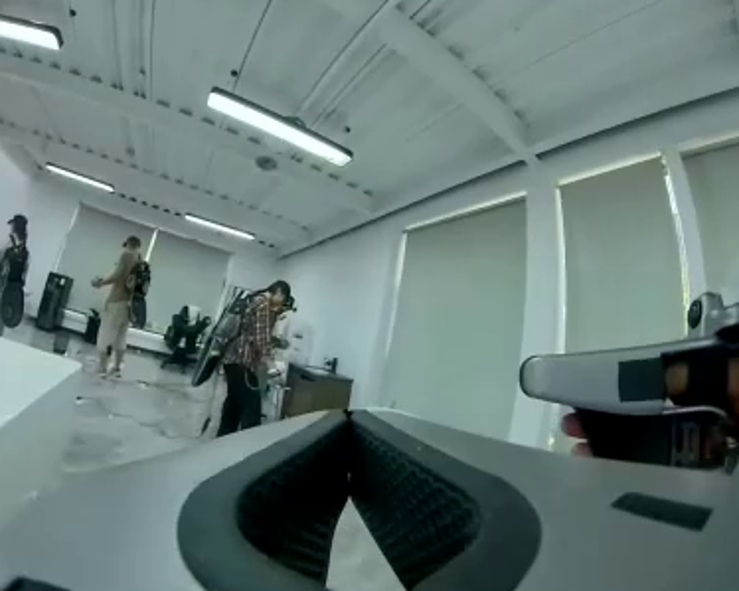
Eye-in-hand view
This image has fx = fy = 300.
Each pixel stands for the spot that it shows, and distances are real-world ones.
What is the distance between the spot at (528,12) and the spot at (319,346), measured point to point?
Close to 164.7 inches.

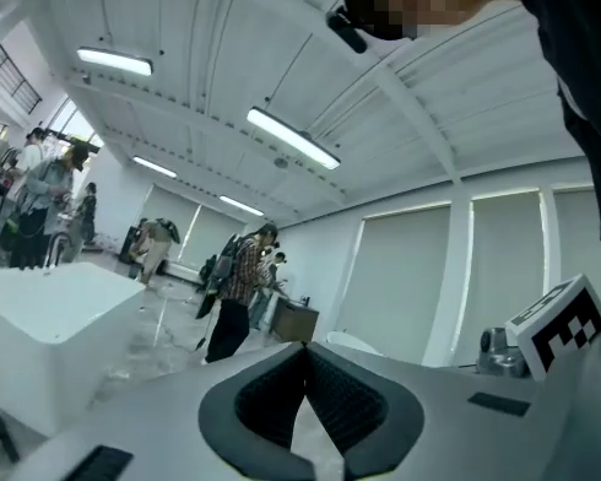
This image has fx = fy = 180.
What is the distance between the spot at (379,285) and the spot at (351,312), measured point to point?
Close to 25.2 inches.

